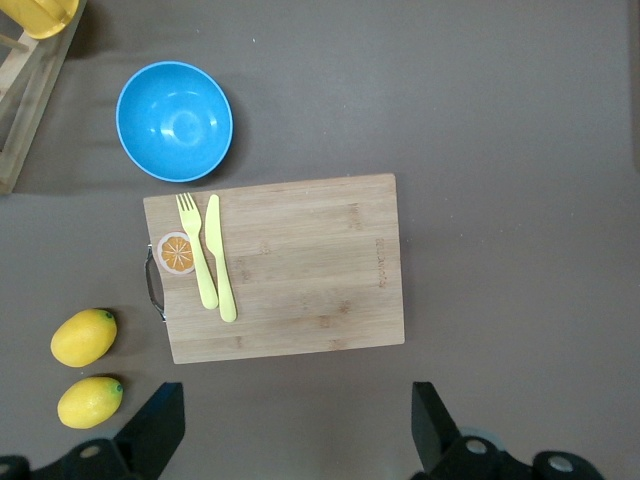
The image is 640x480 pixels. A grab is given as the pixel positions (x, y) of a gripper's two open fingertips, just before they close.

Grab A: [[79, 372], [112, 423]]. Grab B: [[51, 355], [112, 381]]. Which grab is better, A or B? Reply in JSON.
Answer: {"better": "A", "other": "slips"}

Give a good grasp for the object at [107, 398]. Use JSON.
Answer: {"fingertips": [[67, 379], [117, 419]]}

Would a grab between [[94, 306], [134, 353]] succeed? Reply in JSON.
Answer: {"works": false, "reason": "slips"}

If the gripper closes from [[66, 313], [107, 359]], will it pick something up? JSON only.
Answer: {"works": true}

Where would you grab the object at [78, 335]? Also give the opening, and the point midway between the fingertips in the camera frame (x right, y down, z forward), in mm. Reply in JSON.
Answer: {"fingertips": [[67, 311], [109, 359]], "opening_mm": 85, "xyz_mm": [-318, 124, 521]}

